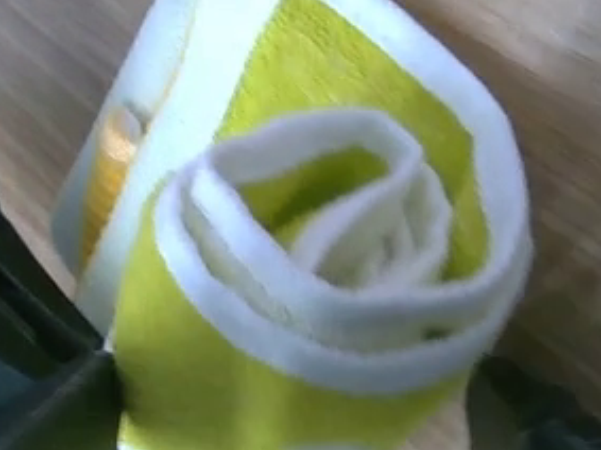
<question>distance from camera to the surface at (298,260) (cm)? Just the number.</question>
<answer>11.3</answer>
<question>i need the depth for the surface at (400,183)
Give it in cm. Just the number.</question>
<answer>12.5</answer>
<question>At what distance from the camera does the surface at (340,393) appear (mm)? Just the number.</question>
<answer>115</answer>
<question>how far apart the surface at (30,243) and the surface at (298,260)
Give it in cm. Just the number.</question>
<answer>18.3</answer>
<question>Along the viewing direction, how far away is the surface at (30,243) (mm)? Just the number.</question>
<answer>273</answer>
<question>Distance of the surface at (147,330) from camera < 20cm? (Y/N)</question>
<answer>Y</answer>
